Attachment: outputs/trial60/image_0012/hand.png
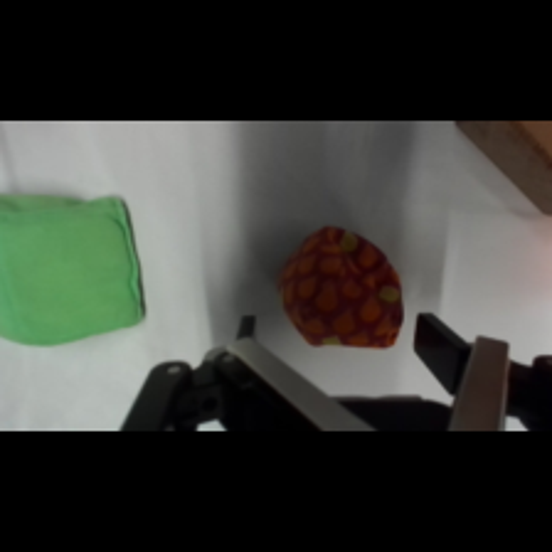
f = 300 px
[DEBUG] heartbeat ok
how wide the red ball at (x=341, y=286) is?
0.065 meters.
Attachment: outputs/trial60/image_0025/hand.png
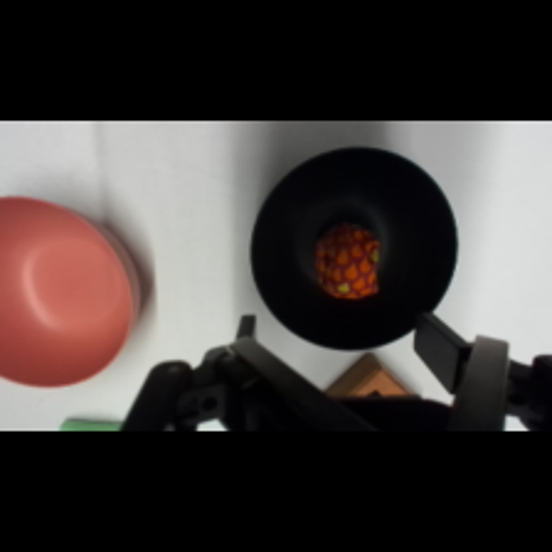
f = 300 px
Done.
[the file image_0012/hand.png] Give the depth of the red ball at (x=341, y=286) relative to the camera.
0.151 meters.
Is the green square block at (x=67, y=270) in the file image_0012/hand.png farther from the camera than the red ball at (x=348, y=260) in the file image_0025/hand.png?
No.
